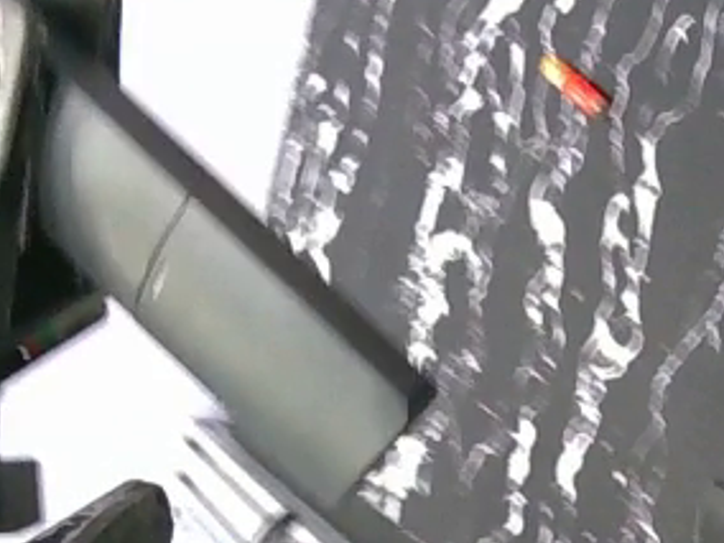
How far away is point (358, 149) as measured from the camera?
64.5 centimetres

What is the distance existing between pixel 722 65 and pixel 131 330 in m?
0.494

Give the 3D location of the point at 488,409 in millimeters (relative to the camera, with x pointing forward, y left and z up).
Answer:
(483, -62, -68)

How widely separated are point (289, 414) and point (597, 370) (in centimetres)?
26.6

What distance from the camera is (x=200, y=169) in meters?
0.187

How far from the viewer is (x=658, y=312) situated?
0.398m

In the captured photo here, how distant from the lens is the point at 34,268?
21.9cm

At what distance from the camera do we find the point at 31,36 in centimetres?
17.7

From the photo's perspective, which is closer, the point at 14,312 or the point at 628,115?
the point at 14,312

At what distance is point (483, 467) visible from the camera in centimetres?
47.8

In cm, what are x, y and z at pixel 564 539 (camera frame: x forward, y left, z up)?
(42.1, -8.8, -11.6)

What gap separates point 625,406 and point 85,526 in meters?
0.316

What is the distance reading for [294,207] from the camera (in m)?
0.710

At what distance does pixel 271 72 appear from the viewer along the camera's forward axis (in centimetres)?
75.8

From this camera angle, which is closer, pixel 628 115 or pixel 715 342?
pixel 715 342

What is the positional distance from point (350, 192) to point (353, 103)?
0.203ft

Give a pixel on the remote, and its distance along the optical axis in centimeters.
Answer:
(223,307), 18.4 centimeters
